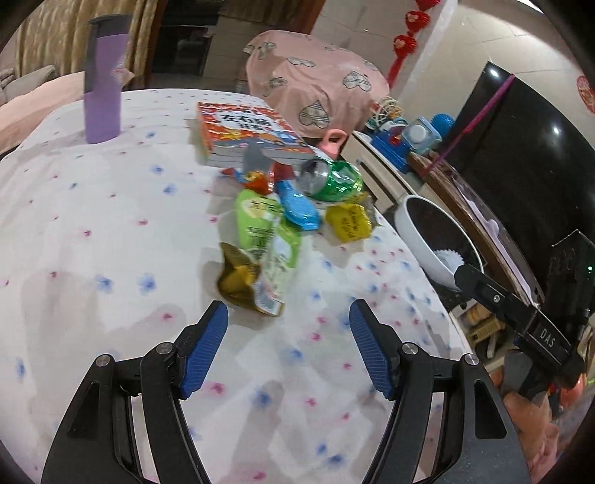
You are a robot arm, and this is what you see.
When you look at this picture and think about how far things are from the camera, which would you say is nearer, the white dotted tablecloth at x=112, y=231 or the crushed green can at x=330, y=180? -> The white dotted tablecloth is closer to the camera.
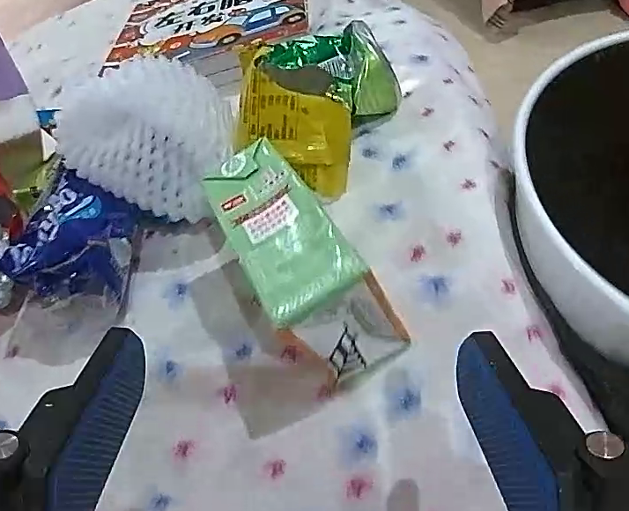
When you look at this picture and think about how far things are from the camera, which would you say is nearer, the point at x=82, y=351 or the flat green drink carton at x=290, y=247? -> The flat green drink carton at x=290, y=247 is closer to the camera.
